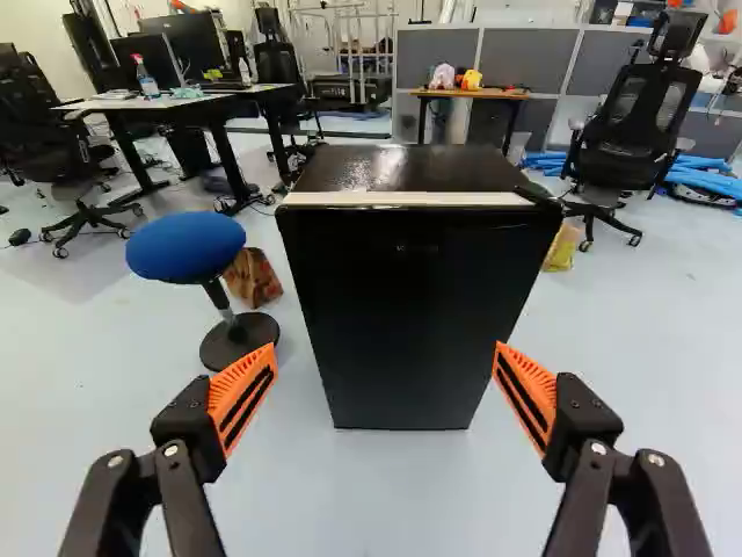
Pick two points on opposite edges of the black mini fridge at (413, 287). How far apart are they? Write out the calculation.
Real size ≈ 44.7 cm
Edge pixels: (297, 287), (531, 287)
Size in pixels = 531 − 297 = 234 px
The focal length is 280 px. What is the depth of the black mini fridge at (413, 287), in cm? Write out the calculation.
Depth = focal length × real size / size in pixels = 280 × 44.7 / 234 = 53.5 cm
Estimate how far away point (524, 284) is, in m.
0.521
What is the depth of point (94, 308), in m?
1.402
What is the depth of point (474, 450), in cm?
89.2
